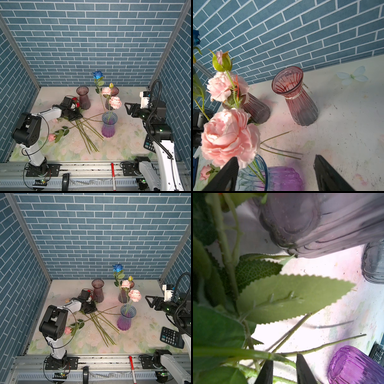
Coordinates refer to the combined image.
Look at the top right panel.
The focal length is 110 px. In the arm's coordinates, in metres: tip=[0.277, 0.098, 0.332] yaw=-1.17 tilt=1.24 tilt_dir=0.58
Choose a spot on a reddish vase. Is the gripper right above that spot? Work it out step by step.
Reddish vase: at (297, 102)
Where the gripper would land: (326, 189)
Error right in the picture ≈ -0.004 m
Error up in the picture ≈ 0.200 m
Picture right, in the arm's axes = (cos(yaw), sin(yaw)) = (cos(-1.17), sin(-1.17)) = (0.390, -0.921)
Picture up, in the arm's axes = (-sin(yaw), cos(yaw)) = (0.921, 0.390)
Move = error right · picture right + error up · picture up = -0.004 · (0.390, -0.921) + 0.200 · (0.921, 0.390) = (0.183, 0.082) m
Goal = tip + move = (0.277, 0.098) + (0.183, 0.082) = (0.460, 0.180) m
Length of the move = √(0.183² + 0.082²) = 0.201 m
Lined up (within 0.02 m)? 0.201 ≥ 0.02, so no
